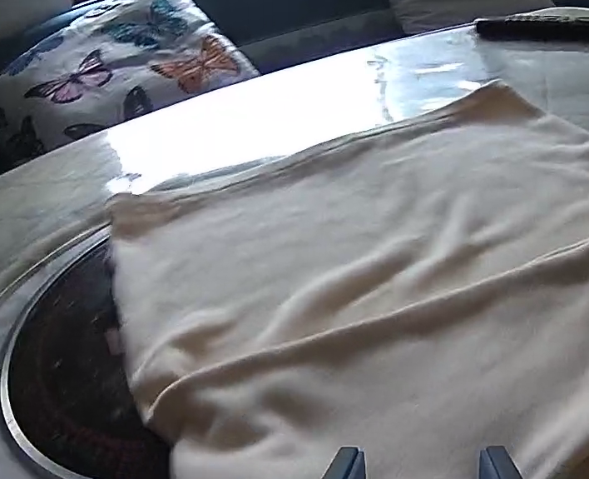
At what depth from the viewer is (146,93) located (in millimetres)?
1459

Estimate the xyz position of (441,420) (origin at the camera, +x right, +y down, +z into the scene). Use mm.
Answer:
(44, 55, 179)

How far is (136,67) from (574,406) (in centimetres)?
149.0

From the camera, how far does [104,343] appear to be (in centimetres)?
28.0

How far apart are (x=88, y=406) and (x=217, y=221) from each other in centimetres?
13.8

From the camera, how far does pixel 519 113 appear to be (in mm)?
388

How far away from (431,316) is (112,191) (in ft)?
0.94

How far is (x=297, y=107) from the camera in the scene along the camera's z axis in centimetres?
50.5

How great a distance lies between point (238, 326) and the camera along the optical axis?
261 millimetres

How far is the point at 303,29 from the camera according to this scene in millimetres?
1896

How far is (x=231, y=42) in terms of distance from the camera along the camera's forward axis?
65.07 inches

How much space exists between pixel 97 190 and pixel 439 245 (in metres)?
0.27

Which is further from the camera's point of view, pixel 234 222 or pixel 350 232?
pixel 234 222

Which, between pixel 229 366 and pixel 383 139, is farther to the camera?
pixel 383 139

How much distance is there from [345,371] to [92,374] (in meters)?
0.12

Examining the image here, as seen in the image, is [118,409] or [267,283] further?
[267,283]

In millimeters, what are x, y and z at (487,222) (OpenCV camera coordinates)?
(91, -9, 287)

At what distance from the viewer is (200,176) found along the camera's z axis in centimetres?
41.8

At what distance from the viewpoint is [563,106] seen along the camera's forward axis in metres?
0.42

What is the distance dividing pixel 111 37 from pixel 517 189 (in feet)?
4.77

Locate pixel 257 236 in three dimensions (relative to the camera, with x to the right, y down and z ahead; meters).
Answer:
(-0.020, -0.002, 0.327)

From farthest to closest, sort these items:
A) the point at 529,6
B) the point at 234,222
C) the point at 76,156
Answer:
1. the point at 529,6
2. the point at 76,156
3. the point at 234,222

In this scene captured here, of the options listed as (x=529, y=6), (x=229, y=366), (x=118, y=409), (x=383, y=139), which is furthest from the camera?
(x=529, y=6)
